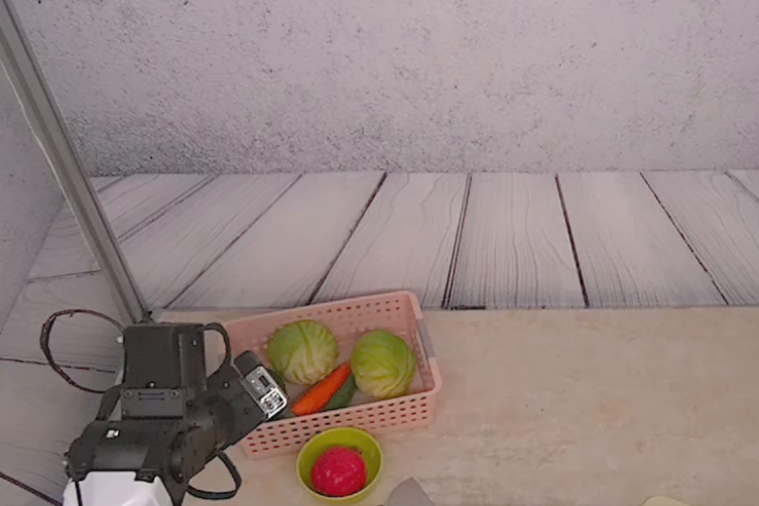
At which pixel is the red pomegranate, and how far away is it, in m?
(340, 471), 0.967 m
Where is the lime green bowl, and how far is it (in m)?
(313, 446), 1.016 m
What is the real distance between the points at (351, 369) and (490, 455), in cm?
23.5
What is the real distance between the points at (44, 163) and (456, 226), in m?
0.571
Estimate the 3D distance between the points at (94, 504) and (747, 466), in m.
0.838
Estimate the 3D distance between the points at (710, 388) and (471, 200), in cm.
45.1
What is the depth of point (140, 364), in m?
0.604
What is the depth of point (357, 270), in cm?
121.3
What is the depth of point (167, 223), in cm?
114.6
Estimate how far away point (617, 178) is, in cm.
108.7
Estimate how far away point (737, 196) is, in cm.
111.3
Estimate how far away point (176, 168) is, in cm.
107.7
